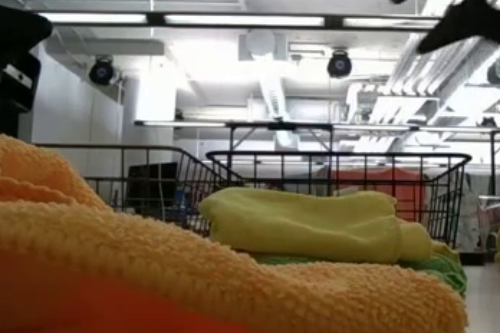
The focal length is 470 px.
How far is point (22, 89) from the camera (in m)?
0.437
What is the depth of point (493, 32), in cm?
47.6
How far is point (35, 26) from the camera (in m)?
0.342
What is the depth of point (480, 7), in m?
0.477
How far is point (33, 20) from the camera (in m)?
0.343
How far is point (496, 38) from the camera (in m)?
0.508
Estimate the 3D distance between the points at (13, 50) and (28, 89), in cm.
9.4
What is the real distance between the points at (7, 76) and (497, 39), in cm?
48.3
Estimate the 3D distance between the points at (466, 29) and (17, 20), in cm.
39.0
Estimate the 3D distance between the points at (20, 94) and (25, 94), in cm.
0.4
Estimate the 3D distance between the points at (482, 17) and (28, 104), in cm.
44.3
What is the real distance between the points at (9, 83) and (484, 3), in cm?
46.4
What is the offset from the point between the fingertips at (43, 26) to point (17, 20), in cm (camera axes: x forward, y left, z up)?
-0.6, 1.5, 0.2
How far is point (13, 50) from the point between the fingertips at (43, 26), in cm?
3.1
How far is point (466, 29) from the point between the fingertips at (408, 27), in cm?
6.0
